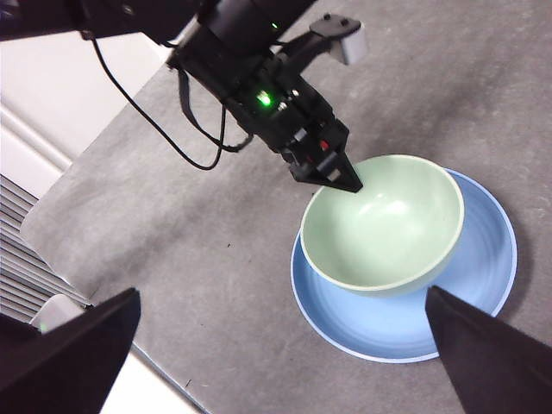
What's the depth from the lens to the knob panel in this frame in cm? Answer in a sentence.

I'd need a view that shows the knob panel, and this one doesn't.

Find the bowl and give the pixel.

(384, 224)

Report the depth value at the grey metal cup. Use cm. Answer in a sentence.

I can't answer that: there isn't a grey metal cup in the photo.

